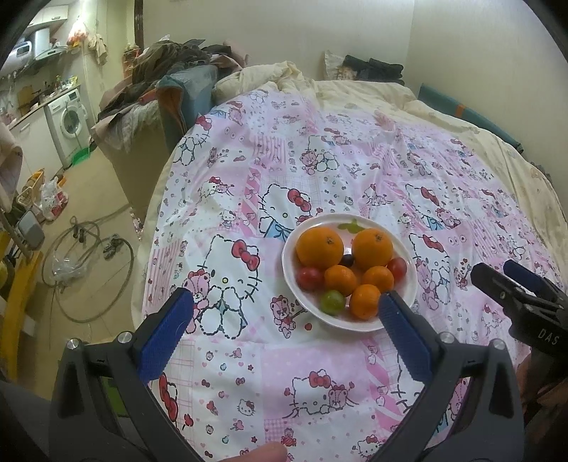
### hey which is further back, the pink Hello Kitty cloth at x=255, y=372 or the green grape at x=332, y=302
the green grape

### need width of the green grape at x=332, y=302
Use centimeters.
approx. 3 centimeters

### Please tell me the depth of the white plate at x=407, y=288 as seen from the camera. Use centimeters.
approx. 26 centimeters

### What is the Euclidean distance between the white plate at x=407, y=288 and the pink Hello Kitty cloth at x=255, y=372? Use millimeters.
approx. 224 millimeters

